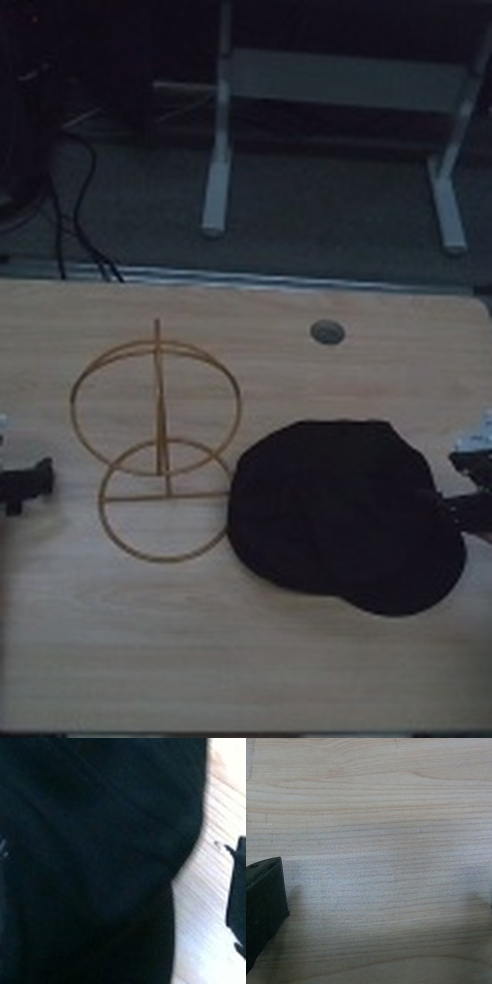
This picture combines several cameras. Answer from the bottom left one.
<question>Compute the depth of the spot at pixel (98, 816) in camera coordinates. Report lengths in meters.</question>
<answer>Approximately 0.205 m.</answer>
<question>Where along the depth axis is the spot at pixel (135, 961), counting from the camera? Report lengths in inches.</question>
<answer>Around 7.9 in.</answer>
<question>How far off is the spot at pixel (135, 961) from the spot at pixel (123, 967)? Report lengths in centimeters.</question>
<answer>Roughly 0.6 cm.</answer>
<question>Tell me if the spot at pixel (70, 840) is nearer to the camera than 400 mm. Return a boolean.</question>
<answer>true</answer>
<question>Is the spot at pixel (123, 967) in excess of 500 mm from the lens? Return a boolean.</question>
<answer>false</answer>
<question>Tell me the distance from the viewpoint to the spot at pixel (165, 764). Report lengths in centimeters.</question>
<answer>Close to 22.4 cm.</answer>
